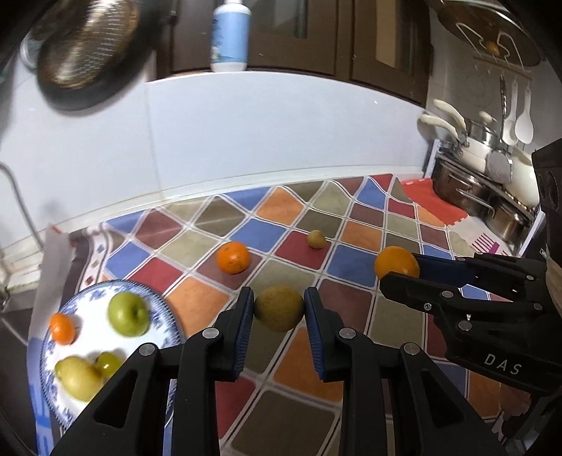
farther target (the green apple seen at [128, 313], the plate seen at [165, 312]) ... plate
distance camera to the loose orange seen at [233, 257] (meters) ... 0.252
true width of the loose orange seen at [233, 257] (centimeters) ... 4.3
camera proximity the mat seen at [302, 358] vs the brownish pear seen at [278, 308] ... brownish pear
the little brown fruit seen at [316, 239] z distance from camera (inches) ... 11.9
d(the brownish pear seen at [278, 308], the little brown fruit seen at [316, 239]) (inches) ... 8.0
